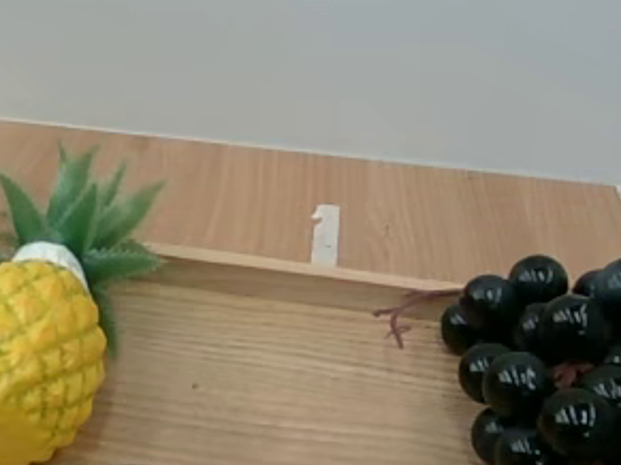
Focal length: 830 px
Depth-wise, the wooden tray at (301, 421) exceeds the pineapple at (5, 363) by 68 mm.
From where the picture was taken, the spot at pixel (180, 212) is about 417 mm away.
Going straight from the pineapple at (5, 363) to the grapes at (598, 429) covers 166 mm.
